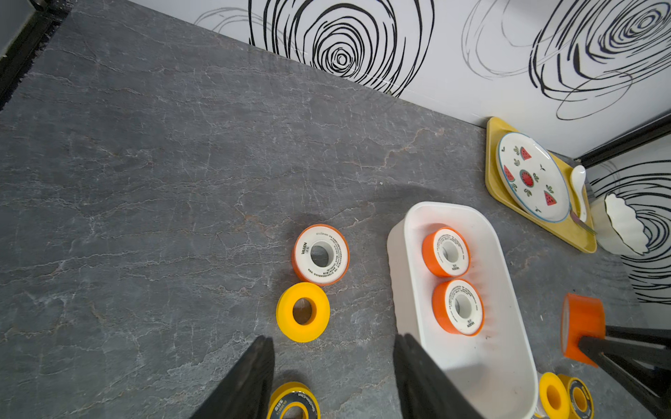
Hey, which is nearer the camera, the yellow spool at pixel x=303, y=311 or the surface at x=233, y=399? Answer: the surface at x=233, y=399
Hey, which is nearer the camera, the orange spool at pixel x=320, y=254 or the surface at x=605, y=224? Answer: the orange spool at pixel x=320, y=254
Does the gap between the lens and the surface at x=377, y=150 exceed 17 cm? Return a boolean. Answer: true
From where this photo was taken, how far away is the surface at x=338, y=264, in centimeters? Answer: 29.1 cm
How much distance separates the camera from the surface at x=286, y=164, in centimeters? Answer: 34.0 cm
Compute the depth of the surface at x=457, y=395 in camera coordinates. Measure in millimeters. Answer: 62 mm
